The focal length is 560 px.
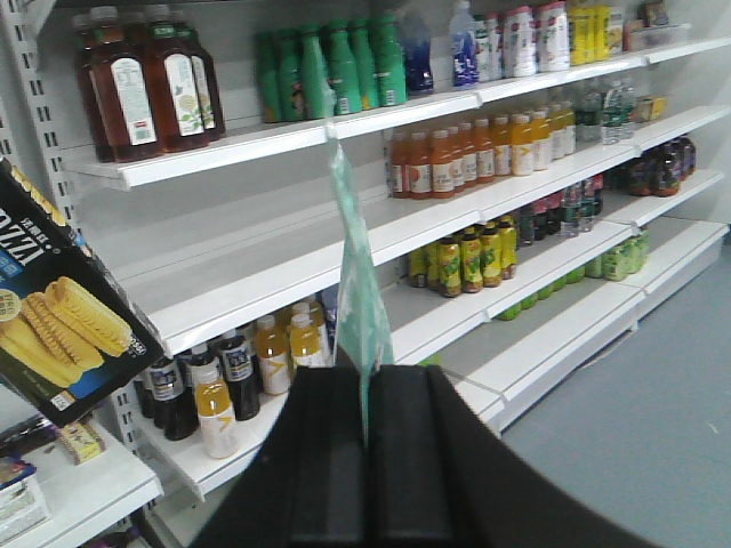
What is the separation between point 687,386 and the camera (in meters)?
1.773

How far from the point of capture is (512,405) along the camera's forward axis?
1626mm

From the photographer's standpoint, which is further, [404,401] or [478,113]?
[478,113]

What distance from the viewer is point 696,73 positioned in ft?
8.443

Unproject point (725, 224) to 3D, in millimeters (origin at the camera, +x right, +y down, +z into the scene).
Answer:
(1670, -140, 2637)

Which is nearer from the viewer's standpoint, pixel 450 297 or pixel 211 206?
pixel 211 206

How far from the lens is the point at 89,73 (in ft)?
2.995

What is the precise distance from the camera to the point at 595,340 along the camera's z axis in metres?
1.906

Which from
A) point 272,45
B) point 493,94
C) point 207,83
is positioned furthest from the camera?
point 493,94

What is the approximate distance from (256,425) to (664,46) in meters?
2.100

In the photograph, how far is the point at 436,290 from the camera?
1.682 metres

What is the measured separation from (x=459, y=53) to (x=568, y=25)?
1.438 feet

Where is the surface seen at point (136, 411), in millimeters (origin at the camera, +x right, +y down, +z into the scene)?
(-514, 354, 1275)

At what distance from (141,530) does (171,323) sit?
1.508 feet

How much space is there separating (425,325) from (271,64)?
75.7 cm

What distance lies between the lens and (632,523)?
1.305m

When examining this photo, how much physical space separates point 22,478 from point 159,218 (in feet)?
1.809

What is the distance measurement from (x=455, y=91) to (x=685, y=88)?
68.53 inches

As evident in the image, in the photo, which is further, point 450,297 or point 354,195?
point 450,297

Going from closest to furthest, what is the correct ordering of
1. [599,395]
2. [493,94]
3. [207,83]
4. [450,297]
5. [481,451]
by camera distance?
[481,451]
[207,83]
[493,94]
[450,297]
[599,395]

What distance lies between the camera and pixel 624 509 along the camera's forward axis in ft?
4.470

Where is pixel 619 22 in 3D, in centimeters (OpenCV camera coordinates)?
(99.9, -91.5, 223.7)

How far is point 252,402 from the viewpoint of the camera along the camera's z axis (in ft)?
3.900
